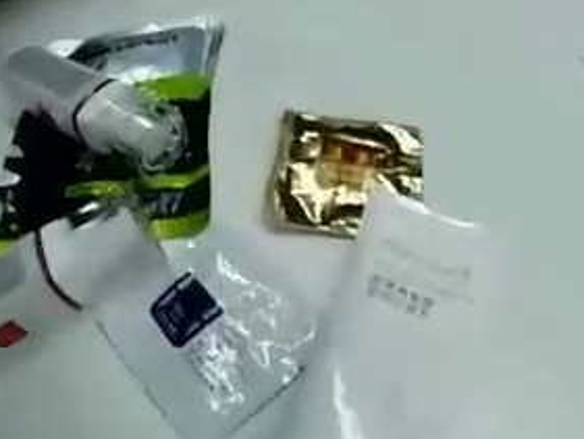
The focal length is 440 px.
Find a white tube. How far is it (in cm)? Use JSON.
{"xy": [381, 385], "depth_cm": 14.5}
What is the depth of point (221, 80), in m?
0.212
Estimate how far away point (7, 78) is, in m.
0.186
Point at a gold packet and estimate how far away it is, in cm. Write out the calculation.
Position in the image: (329, 165)
Edge pixels: (275, 167), (421, 186)
Apparent size = sqrt((421 - 275)^2 + (186 - 167)^2) = 147 px
Real size ≈ 6.2 cm
Distance from the camera = focal length * real size / apparent size = 440 * 6.2 / 147 = 18.6 cm
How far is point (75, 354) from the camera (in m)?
0.155
